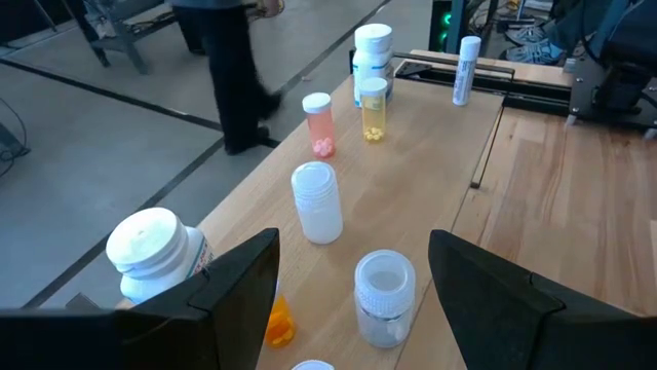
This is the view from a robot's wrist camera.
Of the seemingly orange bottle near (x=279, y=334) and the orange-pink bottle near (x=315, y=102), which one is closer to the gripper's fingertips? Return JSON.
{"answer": "seemingly orange bottle"}
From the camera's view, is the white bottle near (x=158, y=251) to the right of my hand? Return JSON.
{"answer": false}
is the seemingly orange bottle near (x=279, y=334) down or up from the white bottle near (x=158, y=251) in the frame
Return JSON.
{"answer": "down"}
